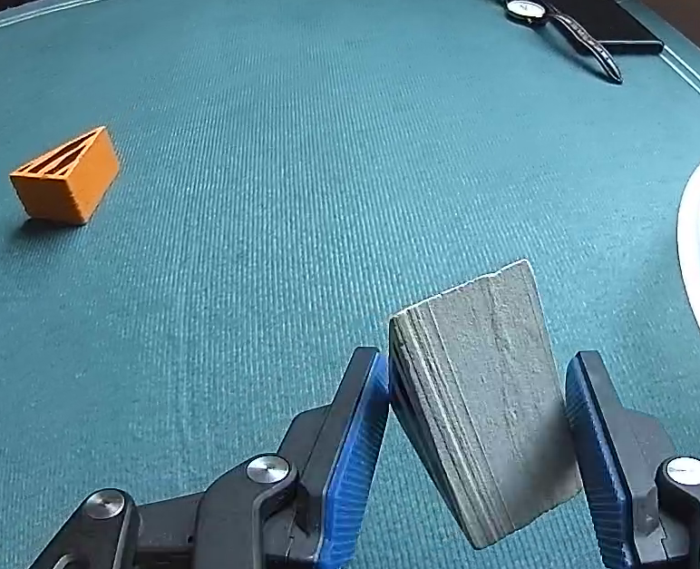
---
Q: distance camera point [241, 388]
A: It's about 8.0 inches away.
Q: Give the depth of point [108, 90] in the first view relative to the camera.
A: Roughly 13.2 inches from the viewpoint.
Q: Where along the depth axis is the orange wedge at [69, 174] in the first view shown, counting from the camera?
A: Around 9.4 inches.
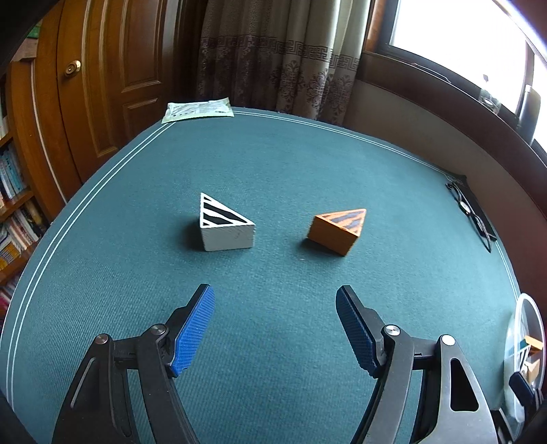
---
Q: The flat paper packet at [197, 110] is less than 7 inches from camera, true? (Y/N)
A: N.
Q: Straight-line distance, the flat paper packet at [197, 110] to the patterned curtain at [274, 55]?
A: roughly 15.9 inches
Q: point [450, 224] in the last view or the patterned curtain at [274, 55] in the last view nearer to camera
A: I'd say point [450, 224] in the last view.
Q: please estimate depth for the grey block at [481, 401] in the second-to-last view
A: About 4.0 inches.
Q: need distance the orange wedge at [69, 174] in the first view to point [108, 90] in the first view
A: Best guess: 5.0 inches.
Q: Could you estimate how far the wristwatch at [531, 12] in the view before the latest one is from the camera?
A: Estimated at 14.6 inches.
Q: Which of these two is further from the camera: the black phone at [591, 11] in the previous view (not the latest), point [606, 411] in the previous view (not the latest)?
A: The black phone at [591, 11] in the previous view (not the latest), by depth.
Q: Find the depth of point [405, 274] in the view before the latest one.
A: 9.1 inches or so.
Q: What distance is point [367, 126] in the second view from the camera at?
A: The depth is 22.5 inches.
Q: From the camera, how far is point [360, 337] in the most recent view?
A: 3.0 inches or so.
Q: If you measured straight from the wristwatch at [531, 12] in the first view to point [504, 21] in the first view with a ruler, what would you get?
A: Around 0.9 inches, point to point.
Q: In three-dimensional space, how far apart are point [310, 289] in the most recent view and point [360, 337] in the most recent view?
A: They're about 3.3 inches apart.
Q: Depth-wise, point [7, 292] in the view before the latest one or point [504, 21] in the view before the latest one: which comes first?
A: Going with point [7, 292] in the view before the latest one.
